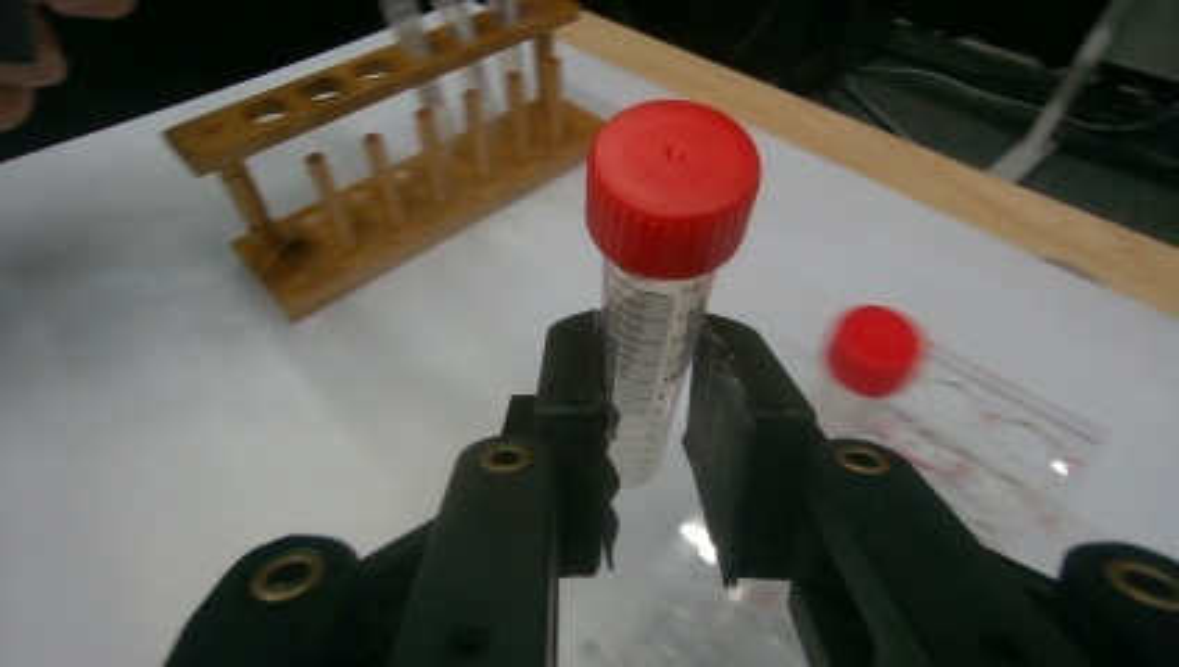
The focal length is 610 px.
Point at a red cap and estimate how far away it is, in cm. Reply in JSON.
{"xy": [674, 151], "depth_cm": 5.9}
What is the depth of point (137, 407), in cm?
28.0
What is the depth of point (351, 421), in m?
0.275
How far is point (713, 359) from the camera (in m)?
0.088
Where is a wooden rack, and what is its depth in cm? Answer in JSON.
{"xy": [318, 251], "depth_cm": 32.8}
